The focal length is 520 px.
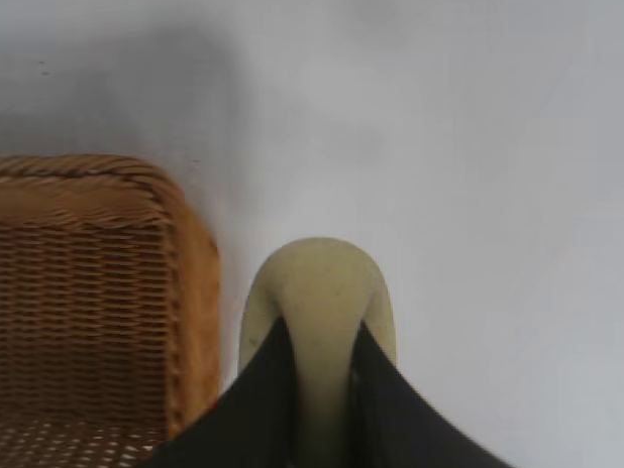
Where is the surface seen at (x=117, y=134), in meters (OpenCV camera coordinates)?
(-0.126, -0.065, 0.339)

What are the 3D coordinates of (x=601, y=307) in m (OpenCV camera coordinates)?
(0.153, 0.039, 0.276)

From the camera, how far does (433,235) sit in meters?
0.29

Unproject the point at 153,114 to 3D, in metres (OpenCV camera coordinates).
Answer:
(-0.101, -0.077, 0.333)

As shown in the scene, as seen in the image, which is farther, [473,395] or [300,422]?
[473,395]

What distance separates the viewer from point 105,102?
34.1 cm

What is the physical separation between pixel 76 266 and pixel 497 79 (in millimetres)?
282

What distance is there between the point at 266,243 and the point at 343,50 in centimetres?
12.5

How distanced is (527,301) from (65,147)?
0.994ft

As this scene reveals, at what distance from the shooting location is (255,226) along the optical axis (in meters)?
0.32

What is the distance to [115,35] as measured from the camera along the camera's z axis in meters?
0.34

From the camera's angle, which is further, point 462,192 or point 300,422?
point 462,192

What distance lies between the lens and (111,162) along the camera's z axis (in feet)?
0.81

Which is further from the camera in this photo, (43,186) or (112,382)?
(112,382)

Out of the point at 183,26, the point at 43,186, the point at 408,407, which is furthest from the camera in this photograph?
the point at 183,26

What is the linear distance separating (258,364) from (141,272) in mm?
253

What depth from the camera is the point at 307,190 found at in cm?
31.2

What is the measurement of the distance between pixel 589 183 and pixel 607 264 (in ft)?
0.15

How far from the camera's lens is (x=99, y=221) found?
1.062 feet

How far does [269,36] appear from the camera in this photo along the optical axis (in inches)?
12.54

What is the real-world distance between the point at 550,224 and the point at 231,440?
25.5 cm

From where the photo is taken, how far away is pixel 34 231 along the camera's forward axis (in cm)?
34.6

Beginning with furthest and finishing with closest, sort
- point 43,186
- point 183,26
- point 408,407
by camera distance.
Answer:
1. point 183,26
2. point 43,186
3. point 408,407
